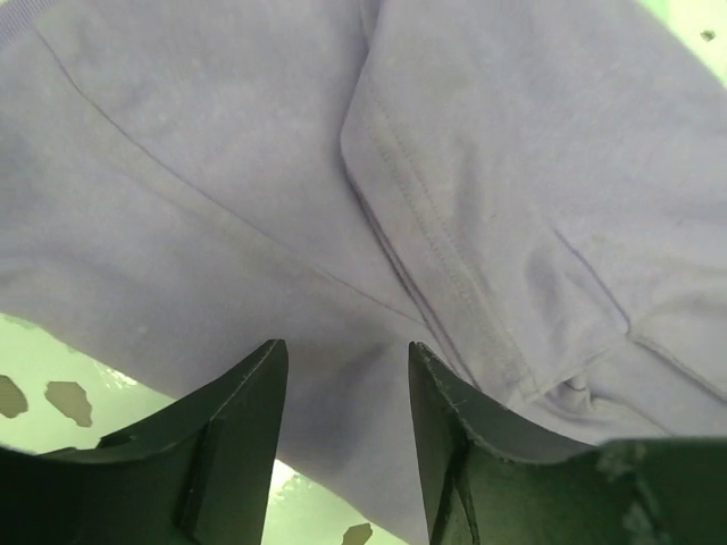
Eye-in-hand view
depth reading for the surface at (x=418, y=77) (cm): 16.7
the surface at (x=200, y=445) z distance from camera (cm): 7.1
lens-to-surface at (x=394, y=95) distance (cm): 16.6
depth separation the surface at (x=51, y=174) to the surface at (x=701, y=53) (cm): 3.6
